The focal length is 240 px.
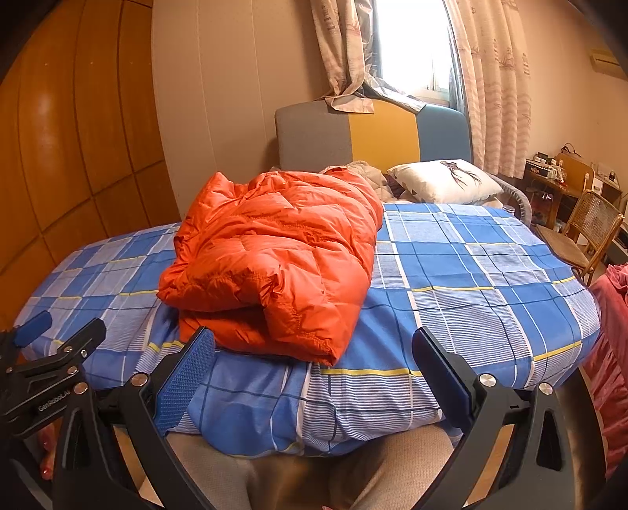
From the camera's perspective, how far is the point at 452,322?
30.5cm

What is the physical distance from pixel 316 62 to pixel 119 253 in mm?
1471

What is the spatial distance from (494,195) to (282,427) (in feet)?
4.049

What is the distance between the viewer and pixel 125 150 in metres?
1.038

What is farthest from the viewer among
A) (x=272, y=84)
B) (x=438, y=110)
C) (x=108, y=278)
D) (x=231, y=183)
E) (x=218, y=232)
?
(x=272, y=84)

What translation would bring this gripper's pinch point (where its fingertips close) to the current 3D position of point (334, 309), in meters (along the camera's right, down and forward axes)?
(0.020, 0.011, 0.113)

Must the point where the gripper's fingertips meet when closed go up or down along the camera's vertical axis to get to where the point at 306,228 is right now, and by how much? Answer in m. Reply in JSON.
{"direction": "up", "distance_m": 0.081}

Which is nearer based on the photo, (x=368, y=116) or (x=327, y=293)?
(x=327, y=293)

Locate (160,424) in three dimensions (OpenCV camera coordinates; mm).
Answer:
(-51, 54, 55)

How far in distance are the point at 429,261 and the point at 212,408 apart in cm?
44.0

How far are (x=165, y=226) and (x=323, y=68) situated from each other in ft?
4.278

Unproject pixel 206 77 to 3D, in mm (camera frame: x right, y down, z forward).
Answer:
(-729, -1256, 1174)

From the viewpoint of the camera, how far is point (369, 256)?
1.114 feet

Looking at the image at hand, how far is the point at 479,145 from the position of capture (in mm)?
1116

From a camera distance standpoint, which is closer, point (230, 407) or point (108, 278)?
point (230, 407)

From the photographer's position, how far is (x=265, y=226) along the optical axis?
31.2 centimetres

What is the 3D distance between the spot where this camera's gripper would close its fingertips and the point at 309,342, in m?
0.103

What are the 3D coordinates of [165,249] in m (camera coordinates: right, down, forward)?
(-0.384, -0.035, 0.548)

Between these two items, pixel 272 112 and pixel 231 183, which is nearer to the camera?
pixel 231 183

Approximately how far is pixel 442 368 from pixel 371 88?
4.790ft

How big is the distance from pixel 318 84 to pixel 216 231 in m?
1.404

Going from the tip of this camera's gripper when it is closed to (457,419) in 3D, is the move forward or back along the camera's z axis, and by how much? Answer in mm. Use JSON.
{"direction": "back", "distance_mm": 69}

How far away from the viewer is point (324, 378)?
0.836 feet

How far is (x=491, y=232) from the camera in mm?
519

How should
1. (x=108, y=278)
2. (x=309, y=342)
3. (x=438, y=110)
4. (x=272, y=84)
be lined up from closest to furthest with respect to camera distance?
(x=309, y=342) → (x=108, y=278) → (x=438, y=110) → (x=272, y=84)

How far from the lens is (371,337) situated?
11.76 inches

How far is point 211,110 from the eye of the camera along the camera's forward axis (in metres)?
1.312
